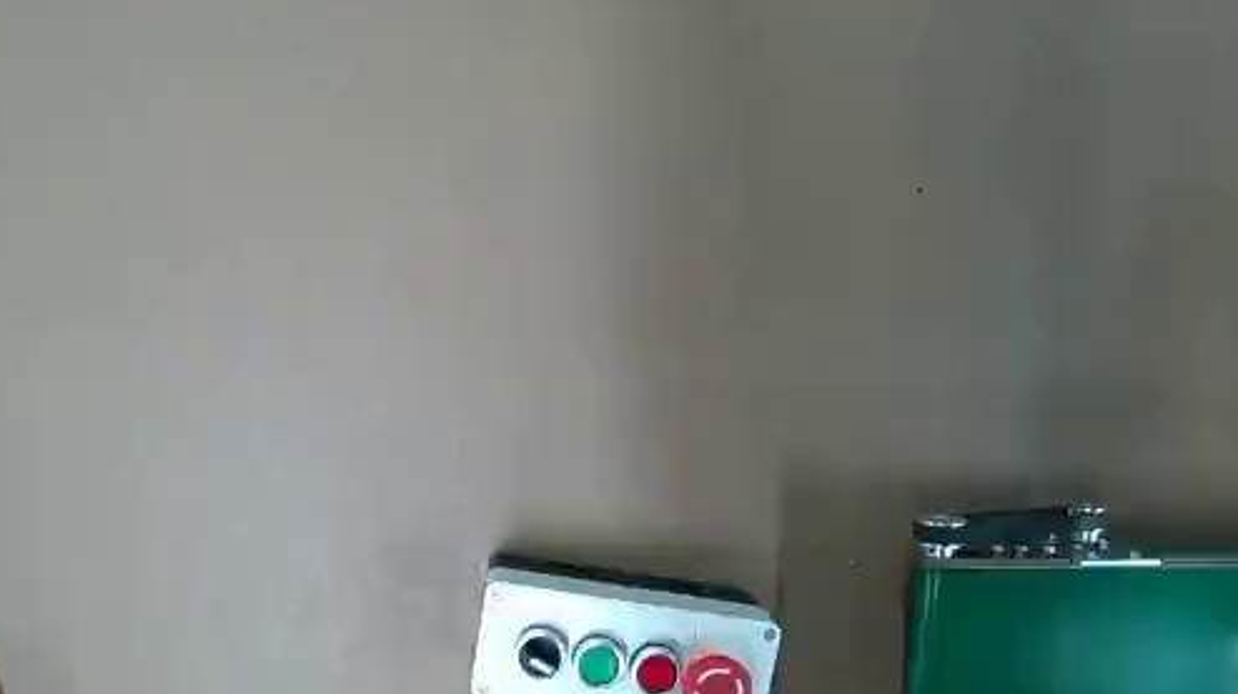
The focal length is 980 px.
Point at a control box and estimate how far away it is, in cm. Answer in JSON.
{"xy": [575, 640], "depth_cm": 55.4}
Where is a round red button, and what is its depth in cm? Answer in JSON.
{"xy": [715, 682], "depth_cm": 53.7}
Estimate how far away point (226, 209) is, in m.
0.58
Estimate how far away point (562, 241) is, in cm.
58.2
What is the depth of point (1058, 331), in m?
0.59
